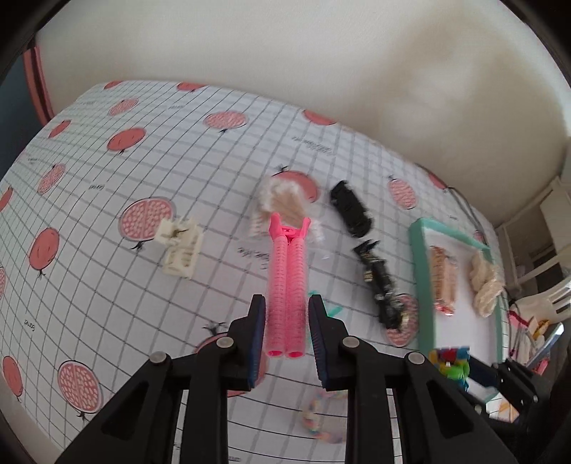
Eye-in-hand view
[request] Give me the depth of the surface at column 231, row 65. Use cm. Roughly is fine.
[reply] 37
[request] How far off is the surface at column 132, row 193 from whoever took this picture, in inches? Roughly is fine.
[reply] 9
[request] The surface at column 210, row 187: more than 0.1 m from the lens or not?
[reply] yes
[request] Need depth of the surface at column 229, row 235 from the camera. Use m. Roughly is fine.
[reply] 0.23
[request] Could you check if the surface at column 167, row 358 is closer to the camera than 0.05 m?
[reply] no
